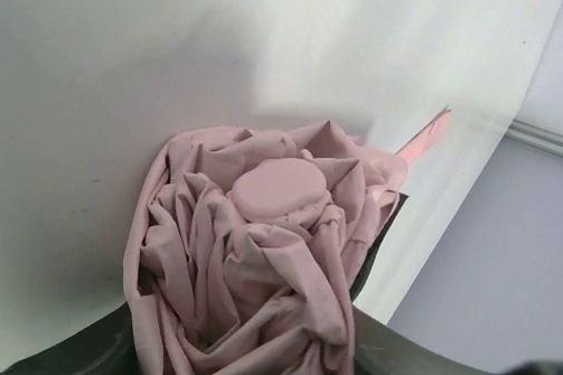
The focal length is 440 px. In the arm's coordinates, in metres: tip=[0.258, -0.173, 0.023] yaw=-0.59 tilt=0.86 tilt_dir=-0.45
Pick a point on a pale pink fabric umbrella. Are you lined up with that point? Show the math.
Pale pink fabric umbrella: pixel (256, 226)
Going straight down, the gripper lands at: (196, 256)
Gap right in the image ≈ -0.016 m, ignoring height (the point only appears right of the landing spot because of the viewpoint)
Gap up in the image ≈ 0.053 m
Image right, in the arm's axes = (cos(yaw), sin(yaw)) = (cos(-0.59), sin(-0.59)) = (0.831, -0.556)
Image up, in the arm's axes = (-sin(yaw), cos(yaw)) = (0.556, 0.831)
Move = gap right × image right + gap up × image up = -0.016 × (0.831, -0.556) + 0.053 × (0.556, 0.831) = (0.016, 0.053) m
New position = tip + move = (0.258, -0.173) + (0.016, 0.053) = (0.274, -0.120) m
Distance to move = √(0.016² + 0.053²) = 0.055 m
Lined up (within 0.02 m)? 0.055 ≥ 0.02, so no
